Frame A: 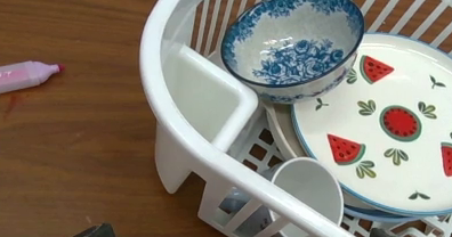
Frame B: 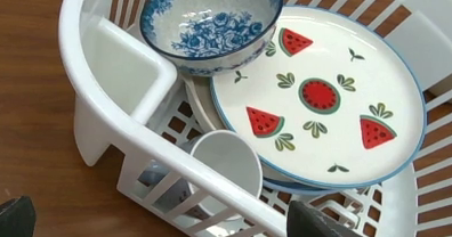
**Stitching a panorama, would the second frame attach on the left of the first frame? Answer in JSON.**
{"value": "no"}

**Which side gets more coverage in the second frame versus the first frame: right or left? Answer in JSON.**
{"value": "right"}

